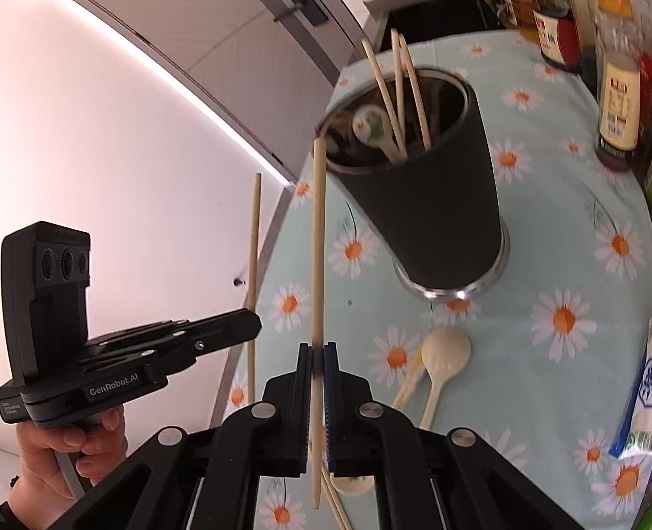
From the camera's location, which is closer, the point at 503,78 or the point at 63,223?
the point at 503,78

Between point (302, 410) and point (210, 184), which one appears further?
point (210, 184)

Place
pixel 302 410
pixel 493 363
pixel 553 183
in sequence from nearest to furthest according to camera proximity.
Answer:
pixel 302 410 → pixel 493 363 → pixel 553 183

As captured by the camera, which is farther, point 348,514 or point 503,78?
point 503,78

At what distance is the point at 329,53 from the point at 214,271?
4.037 ft

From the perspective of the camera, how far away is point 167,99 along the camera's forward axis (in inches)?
48.02

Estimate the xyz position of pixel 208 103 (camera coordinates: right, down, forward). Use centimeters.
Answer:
(-62.1, -88.6, 135.8)

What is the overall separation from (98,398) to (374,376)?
0.737 ft

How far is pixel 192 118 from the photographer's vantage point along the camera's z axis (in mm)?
1360

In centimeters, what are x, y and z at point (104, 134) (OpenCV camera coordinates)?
(-99.6, -61.3, 98.5)

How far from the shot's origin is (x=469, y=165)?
5.55 inches

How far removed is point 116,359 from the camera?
0.116 meters

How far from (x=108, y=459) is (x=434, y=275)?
0.923 ft

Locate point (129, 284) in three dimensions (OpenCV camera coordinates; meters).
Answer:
(-0.903, 0.082, 1.161)

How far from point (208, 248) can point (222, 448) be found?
5.192 ft

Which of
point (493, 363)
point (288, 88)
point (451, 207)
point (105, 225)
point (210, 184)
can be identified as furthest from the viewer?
point (210, 184)

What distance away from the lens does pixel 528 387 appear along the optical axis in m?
0.180

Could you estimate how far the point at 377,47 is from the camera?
1.878ft

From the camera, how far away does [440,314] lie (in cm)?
25.1

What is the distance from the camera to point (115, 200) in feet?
3.550

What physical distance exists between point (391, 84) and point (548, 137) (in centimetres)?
22.5

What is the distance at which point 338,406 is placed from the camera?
82mm

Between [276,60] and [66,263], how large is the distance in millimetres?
1310
